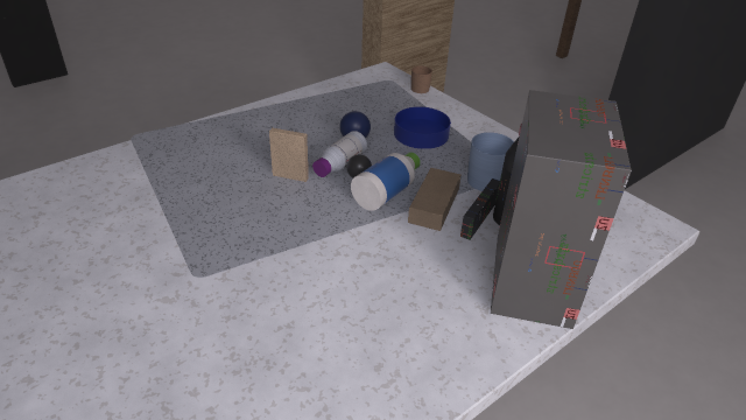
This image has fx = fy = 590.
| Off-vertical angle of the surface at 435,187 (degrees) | 90 |
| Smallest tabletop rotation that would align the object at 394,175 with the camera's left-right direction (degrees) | 51 |
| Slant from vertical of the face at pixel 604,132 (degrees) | 90 |
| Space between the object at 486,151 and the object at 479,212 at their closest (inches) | 0.6 |
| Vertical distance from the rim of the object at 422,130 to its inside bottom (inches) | 1.0 |
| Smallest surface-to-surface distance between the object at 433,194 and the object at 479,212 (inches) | 1.2 |
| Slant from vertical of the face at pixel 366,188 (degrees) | 0 |
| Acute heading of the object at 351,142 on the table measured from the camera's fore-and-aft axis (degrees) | 32 |
